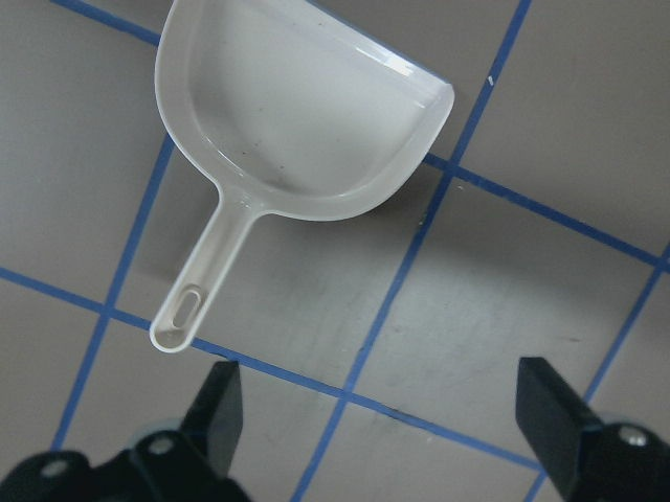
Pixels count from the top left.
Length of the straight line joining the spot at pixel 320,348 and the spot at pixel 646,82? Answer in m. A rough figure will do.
0.39 m.
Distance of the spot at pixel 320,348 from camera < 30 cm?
No.
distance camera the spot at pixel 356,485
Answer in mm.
500 mm.
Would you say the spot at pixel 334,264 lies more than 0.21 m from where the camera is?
Yes.
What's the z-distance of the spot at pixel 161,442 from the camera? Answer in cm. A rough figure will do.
10 cm.
